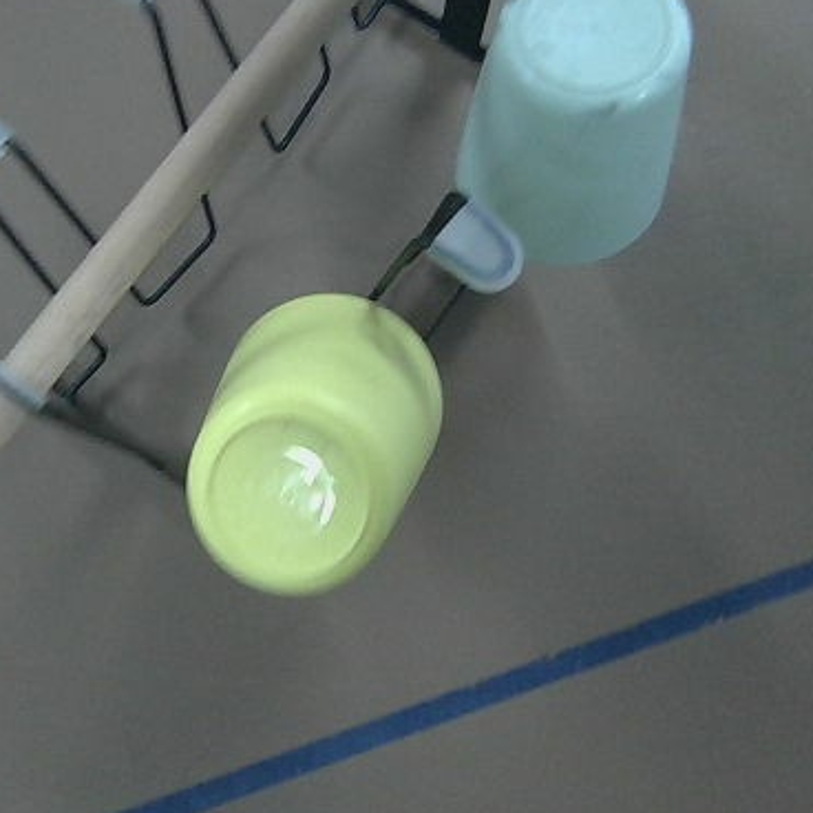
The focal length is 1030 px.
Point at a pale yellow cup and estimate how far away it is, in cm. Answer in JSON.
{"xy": [312, 442], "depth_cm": 27.2}
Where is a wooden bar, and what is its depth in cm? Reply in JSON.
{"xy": [252, 91], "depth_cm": 27.8}
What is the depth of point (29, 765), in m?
0.404
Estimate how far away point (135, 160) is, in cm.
46.2
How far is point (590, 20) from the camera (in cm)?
30.2
